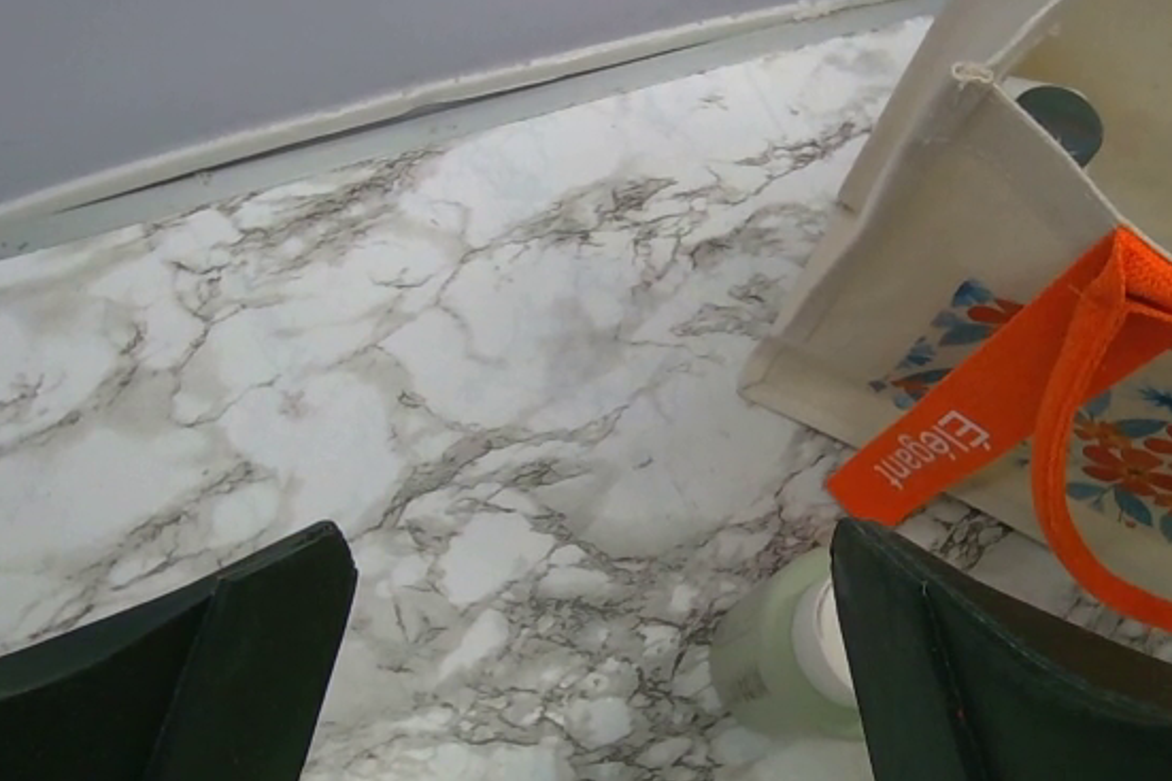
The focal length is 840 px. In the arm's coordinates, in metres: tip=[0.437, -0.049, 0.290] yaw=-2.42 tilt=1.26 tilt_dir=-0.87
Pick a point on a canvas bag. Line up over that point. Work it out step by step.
Canvas bag: pixel (1156, 262)
Going straight down, the gripper lands at: (580, 688)
Offset right in the image ≈ 0.146 m
Offset up in the image ≈ 0.081 m
Image right, in the arm's axes = (cos(yaw), sin(yaw)) = (cos(-2.42), sin(-2.42)) = (-0.751, -0.661)
Image up, in the arm's axes = (-sin(yaw), cos(yaw)) = (0.661, -0.751)
Move = offset right · image right + offset up · image up = 0.146 · (-0.751, -0.661) + 0.081 · (0.661, -0.751) = (-0.056, -0.157) m
Goal = tip + move = (0.437, -0.049) + (-0.056, -0.157) = (0.381, -0.206) m
Distance to move = √((-0.056)² + (-0.157)²) = 0.167 m
Lined up to begin with (within 0.02 m)? 0.167 ≥ 0.02, so no
